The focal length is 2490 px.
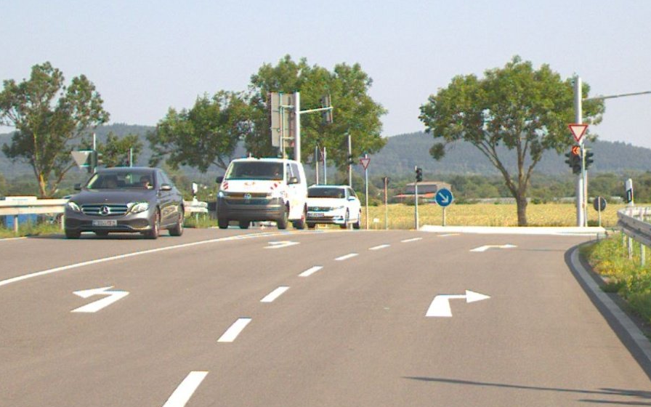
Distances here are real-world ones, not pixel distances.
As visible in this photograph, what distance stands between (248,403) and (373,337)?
5.86 metres

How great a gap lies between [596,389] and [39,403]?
3915 mm

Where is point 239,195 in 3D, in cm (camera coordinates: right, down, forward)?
(-233, -22, 6745)

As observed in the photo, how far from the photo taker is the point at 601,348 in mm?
20639

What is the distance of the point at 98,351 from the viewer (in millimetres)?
19703

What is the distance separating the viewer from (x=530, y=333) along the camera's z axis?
22.4 m

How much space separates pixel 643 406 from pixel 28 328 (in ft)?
26.0

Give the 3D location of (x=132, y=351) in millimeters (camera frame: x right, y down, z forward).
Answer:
(-1529, 1164, 19800)

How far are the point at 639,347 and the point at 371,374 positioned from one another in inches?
146

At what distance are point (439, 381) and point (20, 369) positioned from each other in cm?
311

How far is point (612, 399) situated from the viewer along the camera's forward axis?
1637 centimetres

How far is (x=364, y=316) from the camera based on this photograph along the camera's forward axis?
24.3m

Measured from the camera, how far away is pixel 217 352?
19803mm

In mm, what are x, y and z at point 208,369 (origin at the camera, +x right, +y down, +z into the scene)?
(-854, 1209, 18310)

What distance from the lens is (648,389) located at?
1707 centimetres

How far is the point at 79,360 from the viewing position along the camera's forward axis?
1884 cm

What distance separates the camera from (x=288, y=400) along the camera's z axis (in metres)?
16.0
